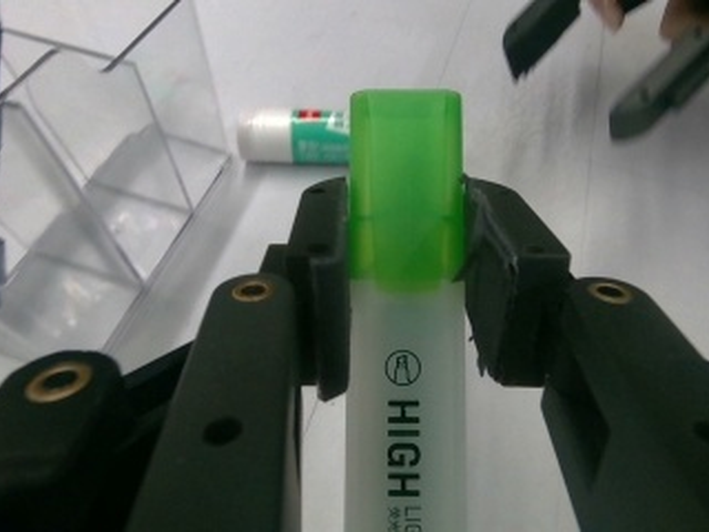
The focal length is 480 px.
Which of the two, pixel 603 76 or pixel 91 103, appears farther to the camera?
pixel 603 76

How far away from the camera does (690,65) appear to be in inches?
6.32

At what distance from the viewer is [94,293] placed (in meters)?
0.176

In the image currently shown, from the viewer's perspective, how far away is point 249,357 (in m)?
0.062

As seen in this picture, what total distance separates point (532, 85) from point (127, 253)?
24.2 cm

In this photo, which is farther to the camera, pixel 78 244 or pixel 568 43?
pixel 568 43

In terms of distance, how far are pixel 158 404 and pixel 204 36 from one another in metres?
0.290

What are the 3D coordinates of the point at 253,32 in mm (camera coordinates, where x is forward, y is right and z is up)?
(304, -63, 147)

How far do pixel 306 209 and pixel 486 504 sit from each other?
12.9 cm

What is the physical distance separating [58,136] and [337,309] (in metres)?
0.111

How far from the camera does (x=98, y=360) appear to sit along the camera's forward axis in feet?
0.205

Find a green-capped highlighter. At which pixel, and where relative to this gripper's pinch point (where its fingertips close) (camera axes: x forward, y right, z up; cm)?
[404,275], offset (-2.0, 0.0, -0.6)

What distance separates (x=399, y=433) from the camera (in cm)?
8.4

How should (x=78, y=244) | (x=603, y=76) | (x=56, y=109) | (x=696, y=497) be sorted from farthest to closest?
1. (x=603, y=76)
2. (x=78, y=244)
3. (x=56, y=109)
4. (x=696, y=497)

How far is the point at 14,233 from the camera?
0.134 meters

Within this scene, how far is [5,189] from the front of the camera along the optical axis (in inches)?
5.01

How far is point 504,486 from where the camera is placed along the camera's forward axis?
166 millimetres

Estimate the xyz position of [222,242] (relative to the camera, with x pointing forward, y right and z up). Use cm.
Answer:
(21.8, -5.9, 1.0)
